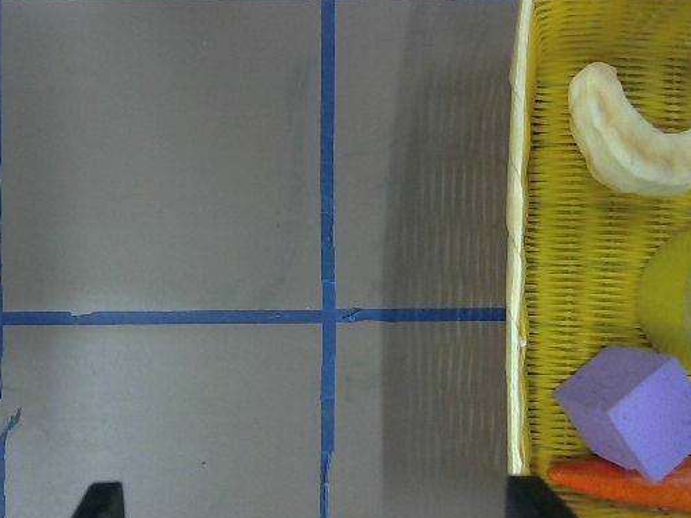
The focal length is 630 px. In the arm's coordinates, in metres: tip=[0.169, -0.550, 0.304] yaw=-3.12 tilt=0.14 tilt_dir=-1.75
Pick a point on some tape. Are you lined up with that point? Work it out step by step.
Tape: at (670, 294)
Going straight down, the gripper lands at: (271, 354)
Error right in the image ≈ 0.273 m
Error up in the image ≈ 0.040 m
Image right, in the arm's axes = (cos(yaw), sin(yaw)) = (cos(-3.12), sin(-3.12)) = (-1.000, -0.022)
Image up, in the arm's axes = (-sin(yaw), cos(yaw)) = (0.022, -1.000)
Move = error right · image right + error up · image up = 0.273 · (-1.000, -0.022) + 0.040 · (0.022, -1.000) = (-0.272, -0.046) m
Goal = tip + move = (0.169, -0.550) + (-0.272, -0.046) = (-0.103, -0.596) m
Distance to move = √((-0.272)² + (-0.046)²) = 0.276 m
Lined up (within 0.02 m)? 0.276 ≥ 0.02, so no
